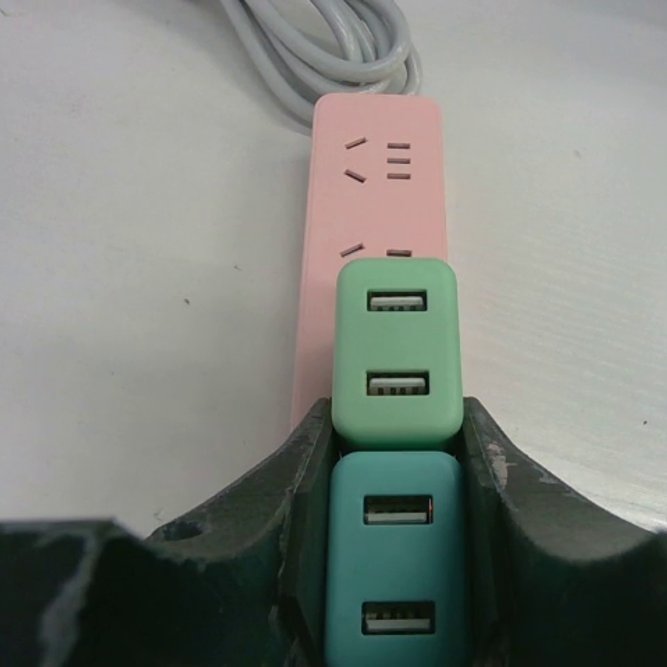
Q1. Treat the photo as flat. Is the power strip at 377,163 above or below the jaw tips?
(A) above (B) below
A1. A

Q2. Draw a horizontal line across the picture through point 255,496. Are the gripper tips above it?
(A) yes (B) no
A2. A

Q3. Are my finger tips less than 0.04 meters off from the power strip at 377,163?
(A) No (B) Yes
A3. A

